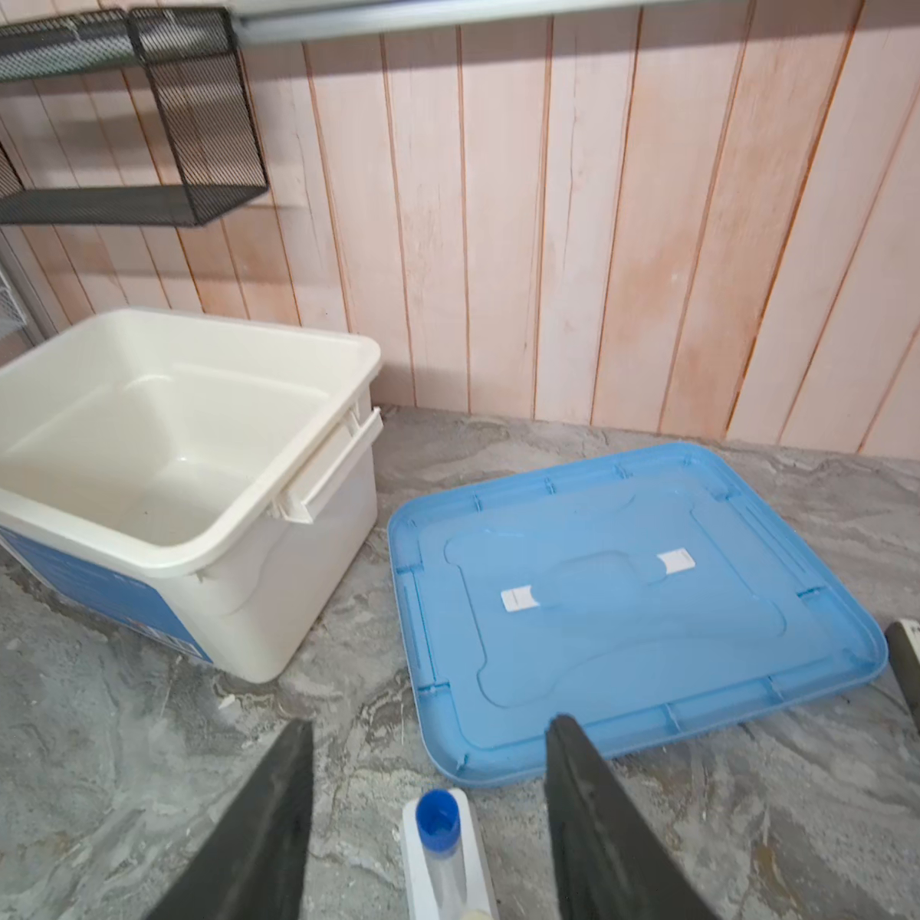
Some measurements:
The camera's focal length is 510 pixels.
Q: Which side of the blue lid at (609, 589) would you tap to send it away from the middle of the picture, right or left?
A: left
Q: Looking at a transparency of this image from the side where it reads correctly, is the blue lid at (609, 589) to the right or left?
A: right
